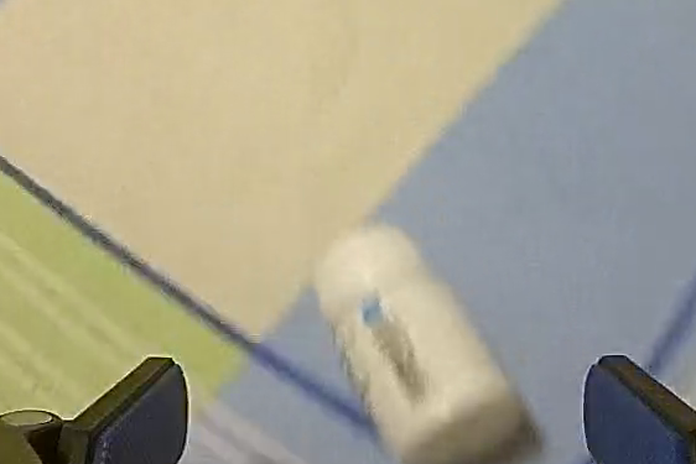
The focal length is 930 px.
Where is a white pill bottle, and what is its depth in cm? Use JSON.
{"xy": [424, 360], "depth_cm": 17.3}
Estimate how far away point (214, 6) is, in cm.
26.9
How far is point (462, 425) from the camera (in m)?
0.168
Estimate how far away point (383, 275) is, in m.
0.186
